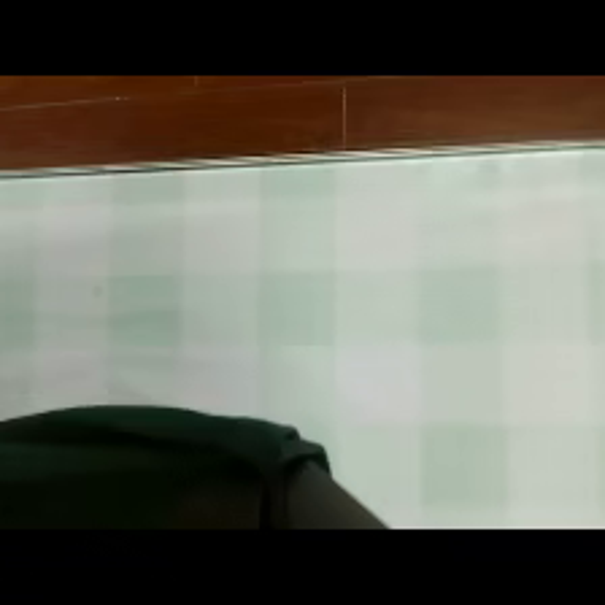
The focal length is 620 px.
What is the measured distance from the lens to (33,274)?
343mm

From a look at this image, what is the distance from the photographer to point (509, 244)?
31.5cm

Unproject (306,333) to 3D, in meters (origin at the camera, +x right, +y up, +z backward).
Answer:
(0.023, 0.001, -0.319)

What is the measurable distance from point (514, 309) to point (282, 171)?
0.459ft

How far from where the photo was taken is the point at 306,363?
31.7cm

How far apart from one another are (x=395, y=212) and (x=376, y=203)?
11 millimetres

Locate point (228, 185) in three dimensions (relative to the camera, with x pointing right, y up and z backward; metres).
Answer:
(-0.019, 0.082, -0.337)

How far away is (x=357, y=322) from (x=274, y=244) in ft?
0.200

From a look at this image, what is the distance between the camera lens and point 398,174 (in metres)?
0.327

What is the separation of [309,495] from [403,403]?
16.9 centimetres

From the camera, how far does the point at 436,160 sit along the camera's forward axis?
0.326 meters

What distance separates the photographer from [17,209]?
0.349m

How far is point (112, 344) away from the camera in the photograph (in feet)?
1.087

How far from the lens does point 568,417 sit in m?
0.297

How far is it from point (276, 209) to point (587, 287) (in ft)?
0.528

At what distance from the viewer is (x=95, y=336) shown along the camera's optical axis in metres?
0.333

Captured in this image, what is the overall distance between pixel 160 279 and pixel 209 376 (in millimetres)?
59

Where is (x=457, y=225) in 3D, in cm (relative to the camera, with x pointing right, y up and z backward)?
(10.0, 5.7, -31.9)
